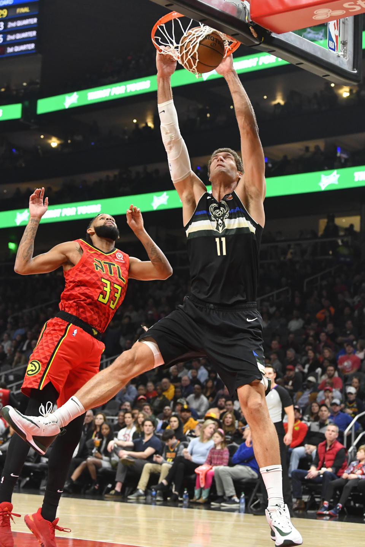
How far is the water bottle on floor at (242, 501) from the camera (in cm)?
933.6
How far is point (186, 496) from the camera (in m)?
9.875
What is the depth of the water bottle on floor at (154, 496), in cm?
1028.9
